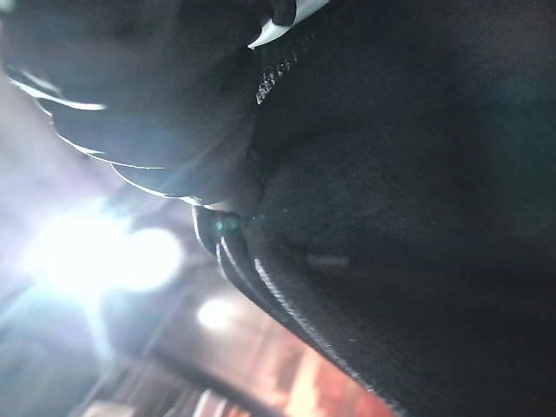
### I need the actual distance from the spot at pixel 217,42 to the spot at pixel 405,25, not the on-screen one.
51 millimeters

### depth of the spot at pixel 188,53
64 millimeters

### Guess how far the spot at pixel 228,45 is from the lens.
69 millimeters

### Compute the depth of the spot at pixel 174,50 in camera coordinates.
63 millimeters

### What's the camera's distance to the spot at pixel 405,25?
74 millimeters

